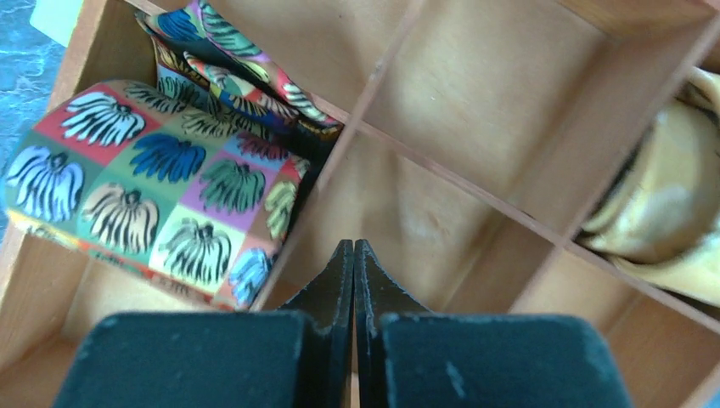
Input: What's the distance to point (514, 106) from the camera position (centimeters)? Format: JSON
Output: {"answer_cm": 15.2}
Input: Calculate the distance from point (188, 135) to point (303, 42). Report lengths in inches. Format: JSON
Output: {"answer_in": 2.7}
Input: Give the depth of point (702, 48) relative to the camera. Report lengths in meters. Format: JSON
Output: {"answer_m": 0.111}
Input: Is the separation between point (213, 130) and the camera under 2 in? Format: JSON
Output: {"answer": false}
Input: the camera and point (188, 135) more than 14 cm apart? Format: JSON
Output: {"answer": false}
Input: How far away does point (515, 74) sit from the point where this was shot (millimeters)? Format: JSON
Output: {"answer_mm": 149}
